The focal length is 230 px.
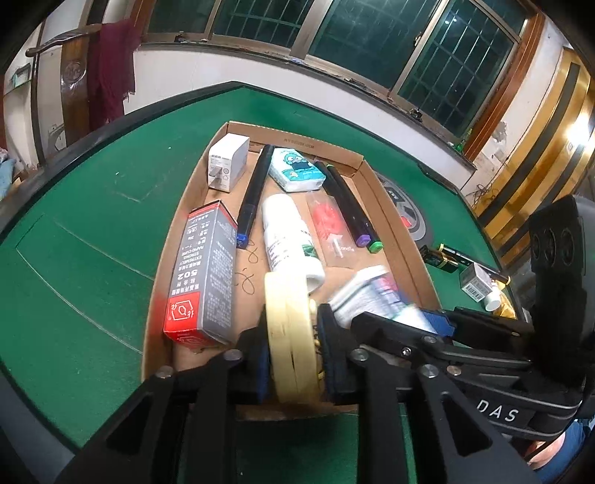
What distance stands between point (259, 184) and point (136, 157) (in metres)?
0.15

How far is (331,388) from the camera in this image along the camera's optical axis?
68 millimetres

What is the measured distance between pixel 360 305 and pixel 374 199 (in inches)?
6.92

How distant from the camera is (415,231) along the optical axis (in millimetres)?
297

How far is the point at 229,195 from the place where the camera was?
0.646ft

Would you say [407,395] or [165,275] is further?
[165,275]

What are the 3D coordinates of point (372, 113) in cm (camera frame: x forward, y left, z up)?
(109.6, -43.6, 79.0)

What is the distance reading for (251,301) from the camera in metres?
0.14

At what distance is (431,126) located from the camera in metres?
1.13

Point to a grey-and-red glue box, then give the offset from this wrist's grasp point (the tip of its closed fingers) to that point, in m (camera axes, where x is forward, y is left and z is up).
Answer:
(203,276), offset (-0.021, 0.048, 0.022)

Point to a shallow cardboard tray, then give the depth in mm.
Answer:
(405,242), 217 mm

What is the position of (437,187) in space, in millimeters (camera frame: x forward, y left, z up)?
(543, -401, 178)

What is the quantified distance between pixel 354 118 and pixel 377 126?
14.8cm

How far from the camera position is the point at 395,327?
0.11 m

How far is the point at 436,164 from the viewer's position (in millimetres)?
1228

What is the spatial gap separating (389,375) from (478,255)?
460 mm

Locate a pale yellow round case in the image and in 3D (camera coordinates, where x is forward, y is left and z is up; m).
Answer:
(292, 335), at (0.085, 0.002, -0.033)

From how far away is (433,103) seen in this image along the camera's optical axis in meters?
1.11

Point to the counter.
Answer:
[93, 238]

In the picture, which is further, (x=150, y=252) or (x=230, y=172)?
(x=230, y=172)

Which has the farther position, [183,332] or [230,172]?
[230,172]
